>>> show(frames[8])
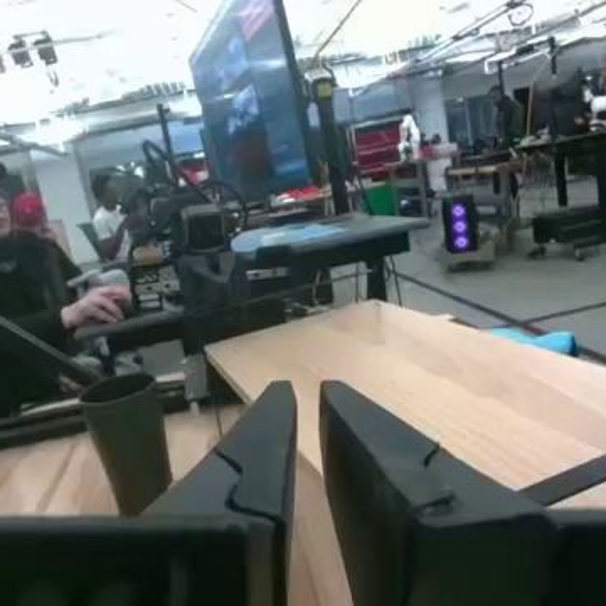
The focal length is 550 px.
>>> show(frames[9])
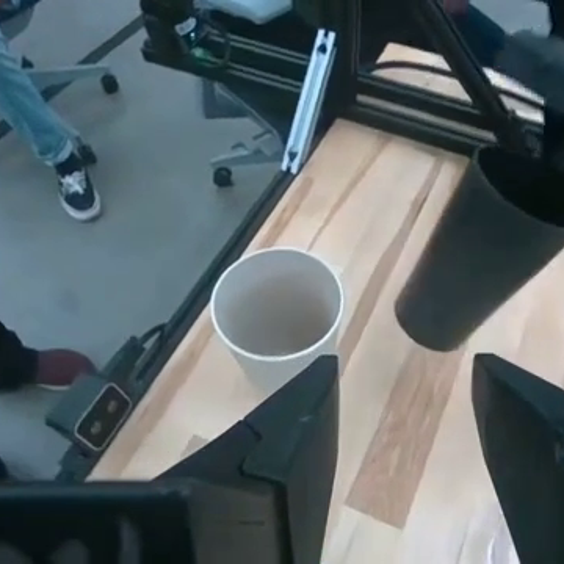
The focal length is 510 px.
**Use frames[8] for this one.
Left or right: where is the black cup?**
left

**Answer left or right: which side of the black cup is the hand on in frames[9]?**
left

